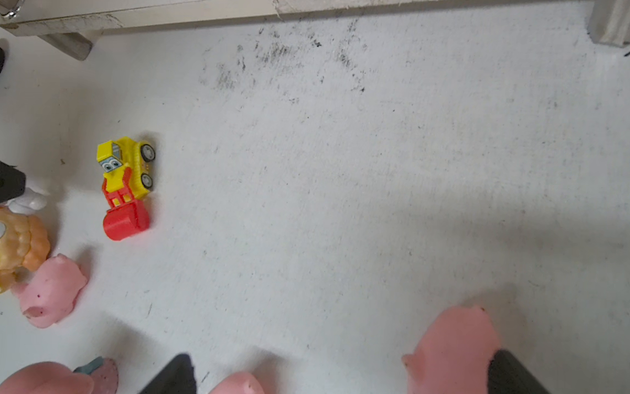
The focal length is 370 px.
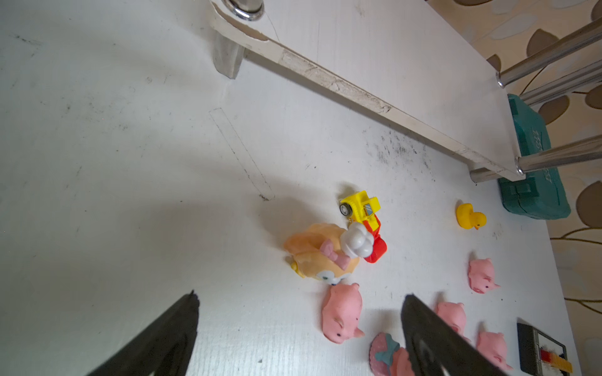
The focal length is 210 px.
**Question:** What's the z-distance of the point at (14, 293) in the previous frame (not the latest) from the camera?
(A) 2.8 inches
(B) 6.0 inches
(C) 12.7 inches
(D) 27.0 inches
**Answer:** C

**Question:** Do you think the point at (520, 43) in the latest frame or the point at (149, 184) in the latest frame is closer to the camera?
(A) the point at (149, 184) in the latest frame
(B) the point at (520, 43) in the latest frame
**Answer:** A

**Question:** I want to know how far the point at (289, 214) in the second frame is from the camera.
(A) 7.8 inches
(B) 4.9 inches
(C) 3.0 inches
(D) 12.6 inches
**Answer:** A

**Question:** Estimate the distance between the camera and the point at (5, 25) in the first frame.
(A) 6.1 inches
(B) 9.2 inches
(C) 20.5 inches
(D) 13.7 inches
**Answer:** D

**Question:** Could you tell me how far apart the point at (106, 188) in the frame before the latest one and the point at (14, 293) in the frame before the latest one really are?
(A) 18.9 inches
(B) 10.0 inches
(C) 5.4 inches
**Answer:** C

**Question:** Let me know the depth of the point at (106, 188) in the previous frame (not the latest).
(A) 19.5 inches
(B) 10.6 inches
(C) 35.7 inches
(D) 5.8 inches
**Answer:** B

